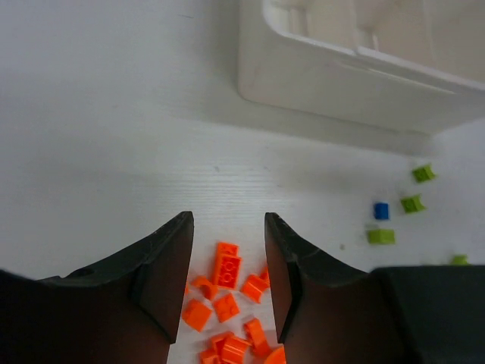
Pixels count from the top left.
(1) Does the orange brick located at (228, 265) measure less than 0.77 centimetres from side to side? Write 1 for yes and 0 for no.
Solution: 0
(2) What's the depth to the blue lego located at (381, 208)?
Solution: approximately 28.2 centimetres
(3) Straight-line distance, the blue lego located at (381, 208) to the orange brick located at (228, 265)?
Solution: approximately 16.1 centimetres
